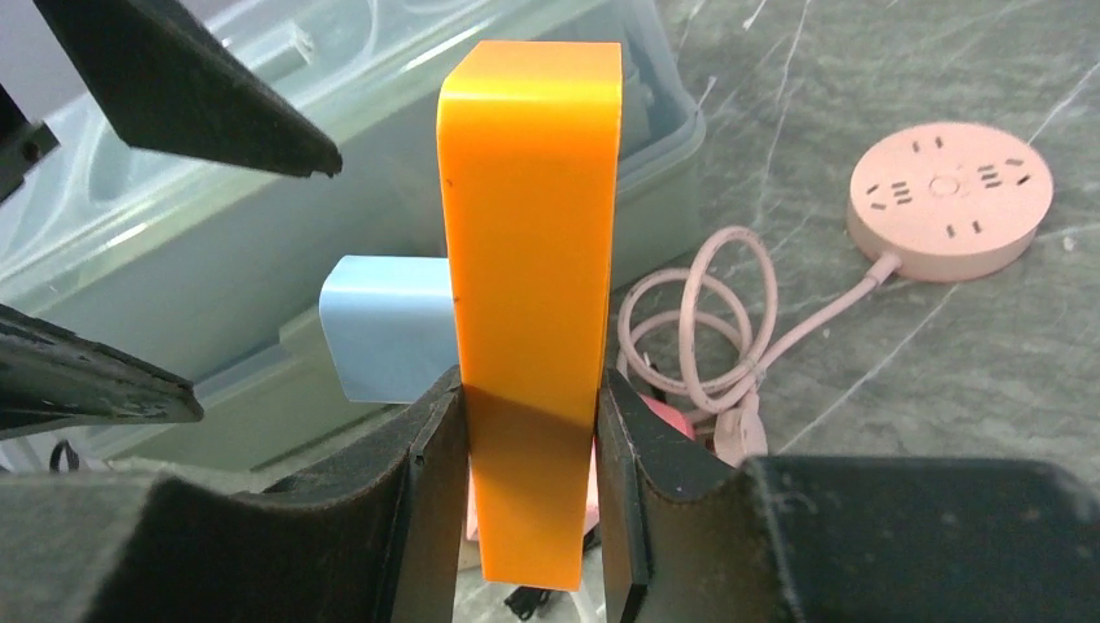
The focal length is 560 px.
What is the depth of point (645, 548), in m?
0.077
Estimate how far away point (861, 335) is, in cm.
33.0
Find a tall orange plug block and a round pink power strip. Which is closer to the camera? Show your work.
Tall orange plug block: pixel (532, 94), depth ≈ 9.2 cm
Round pink power strip: pixel (952, 182), depth ≈ 32.8 cm
Comparison: 9.2 < 32.8
Closer to the camera: tall orange plug block
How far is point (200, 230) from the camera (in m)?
0.276
